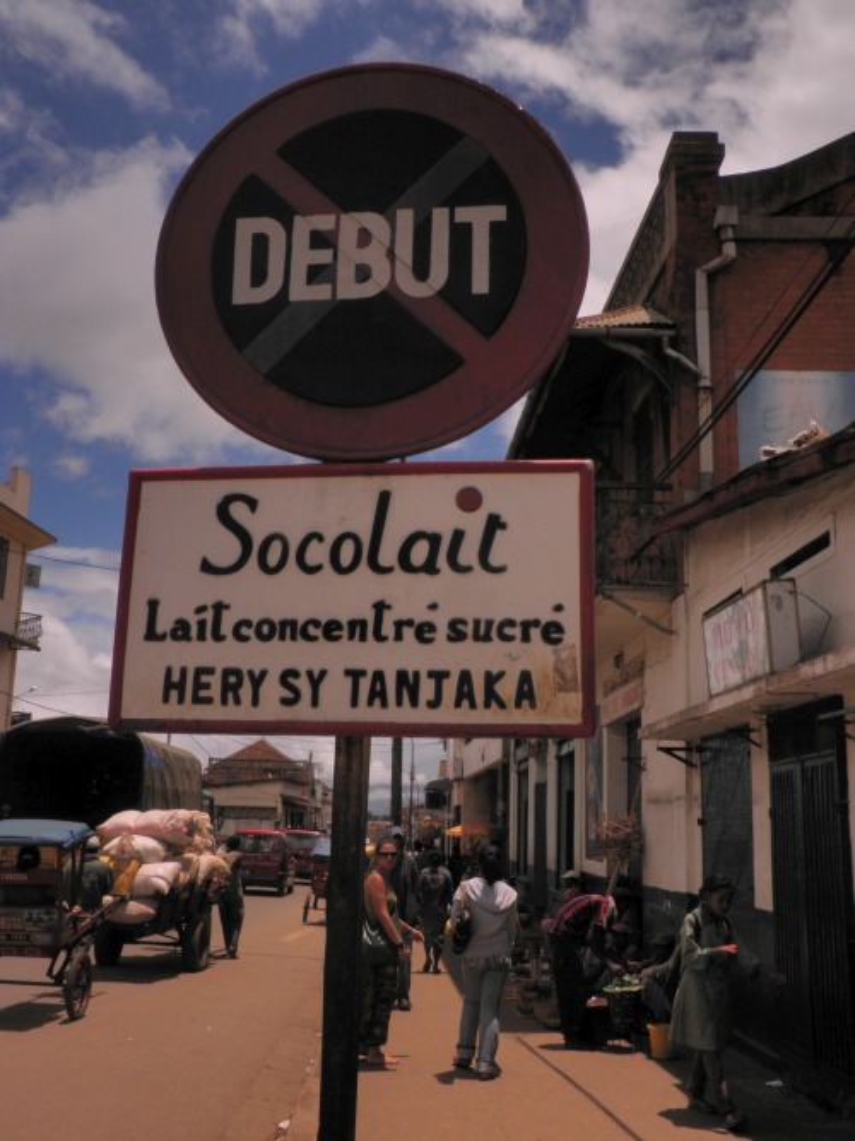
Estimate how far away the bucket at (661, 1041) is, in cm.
985.2
